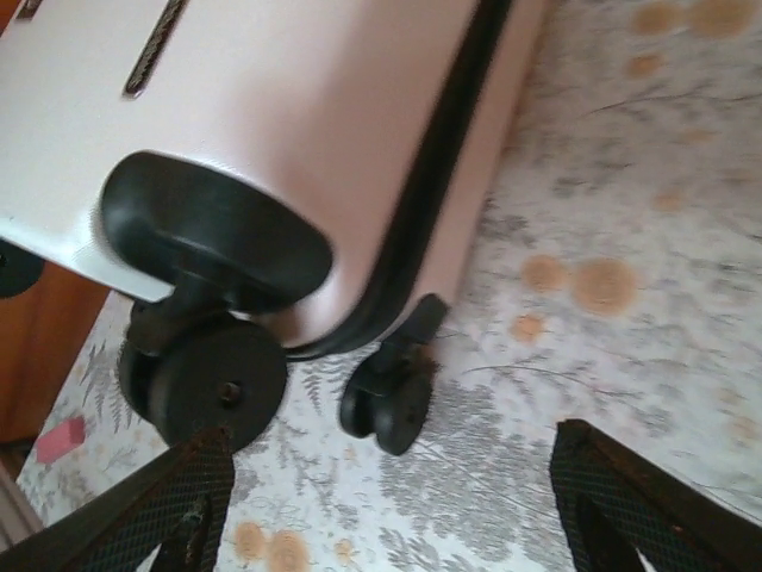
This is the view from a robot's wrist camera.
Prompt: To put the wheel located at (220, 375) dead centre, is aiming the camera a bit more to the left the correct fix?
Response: Yes.

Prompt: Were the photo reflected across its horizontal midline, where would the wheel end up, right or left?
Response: Left.

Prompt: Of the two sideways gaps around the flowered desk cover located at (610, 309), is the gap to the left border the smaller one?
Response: No.

